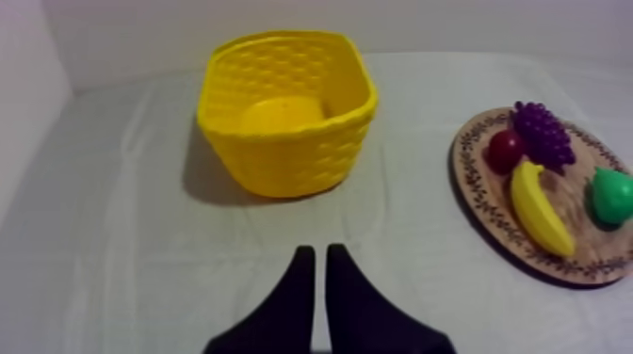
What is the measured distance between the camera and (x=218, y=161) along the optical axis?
47.3 cm

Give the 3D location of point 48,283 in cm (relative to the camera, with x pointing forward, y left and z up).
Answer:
(33.8, 32.2, -12.5)

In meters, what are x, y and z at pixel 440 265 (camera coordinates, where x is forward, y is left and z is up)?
(0.360, -0.130, -0.089)

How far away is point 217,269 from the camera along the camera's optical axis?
36.2 centimetres

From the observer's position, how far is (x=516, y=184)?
0.392 metres

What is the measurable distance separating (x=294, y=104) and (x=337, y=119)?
0.222m

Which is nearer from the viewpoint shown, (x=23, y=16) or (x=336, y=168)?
(x=336, y=168)

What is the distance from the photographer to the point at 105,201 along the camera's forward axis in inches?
16.87

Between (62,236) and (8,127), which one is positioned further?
(8,127)

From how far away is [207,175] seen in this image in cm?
45.8

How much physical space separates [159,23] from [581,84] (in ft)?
2.876

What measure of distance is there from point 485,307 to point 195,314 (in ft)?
0.945

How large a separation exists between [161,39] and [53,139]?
0.899 ft

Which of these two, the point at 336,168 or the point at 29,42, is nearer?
the point at 336,168

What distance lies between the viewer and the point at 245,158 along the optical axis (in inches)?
14.16

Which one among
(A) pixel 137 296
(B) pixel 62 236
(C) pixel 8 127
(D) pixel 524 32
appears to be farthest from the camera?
(D) pixel 524 32

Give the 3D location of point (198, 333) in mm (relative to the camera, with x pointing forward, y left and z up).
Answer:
(311, 112, -146)

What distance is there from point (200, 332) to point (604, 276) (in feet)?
1.466

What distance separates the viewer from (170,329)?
1.026ft

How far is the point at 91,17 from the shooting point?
0.535m

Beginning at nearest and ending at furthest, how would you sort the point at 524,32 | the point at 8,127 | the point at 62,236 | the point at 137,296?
the point at 137,296 < the point at 62,236 < the point at 8,127 < the point at 524,32

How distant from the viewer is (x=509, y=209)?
1.296ft

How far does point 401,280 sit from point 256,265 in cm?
14.8
